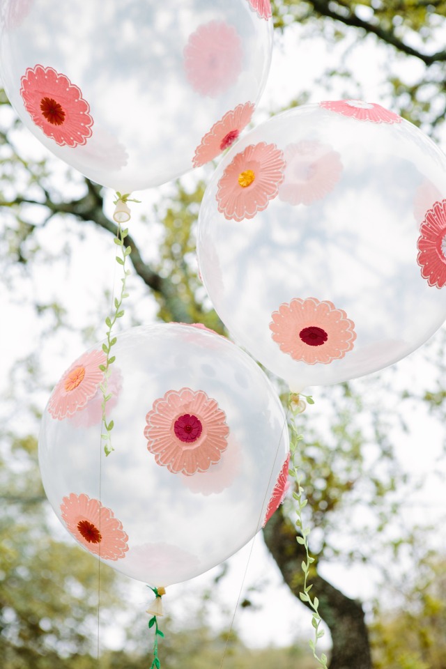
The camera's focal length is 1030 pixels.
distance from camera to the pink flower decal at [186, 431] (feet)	7.6
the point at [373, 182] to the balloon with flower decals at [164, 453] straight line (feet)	2.5
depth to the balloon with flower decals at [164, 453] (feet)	7.6
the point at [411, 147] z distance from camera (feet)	7.5
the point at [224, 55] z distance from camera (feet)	7.5
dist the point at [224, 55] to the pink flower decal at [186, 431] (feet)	2.8
